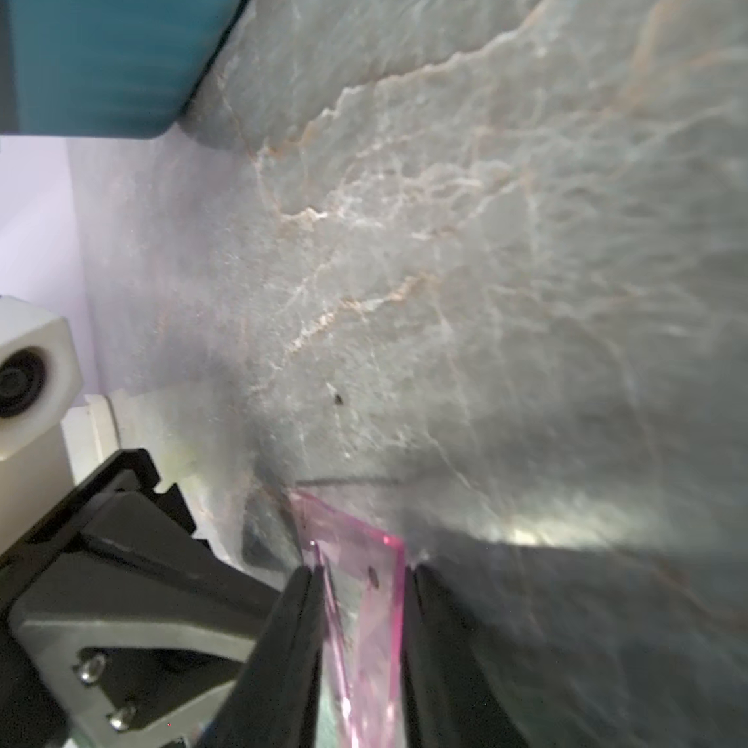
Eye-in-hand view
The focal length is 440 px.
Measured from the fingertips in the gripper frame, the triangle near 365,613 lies 0.002 meters right, 0.025 meters down and 0.012 meters forward.
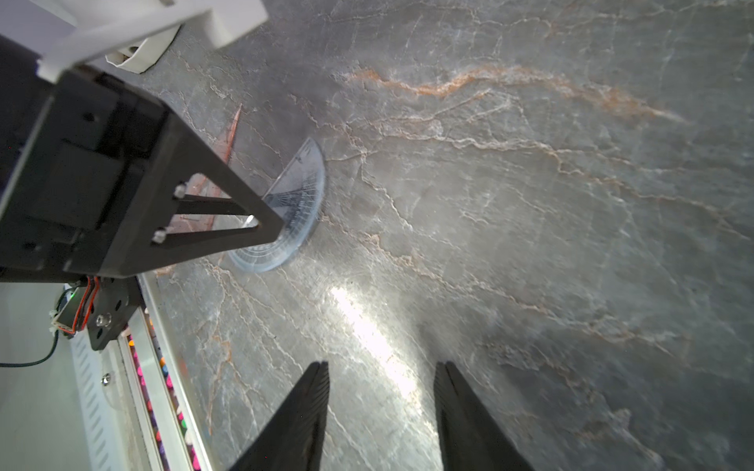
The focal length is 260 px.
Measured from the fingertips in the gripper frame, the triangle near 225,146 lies 0.140 meters left, 0.044 meters up and 0.179 meters forward.
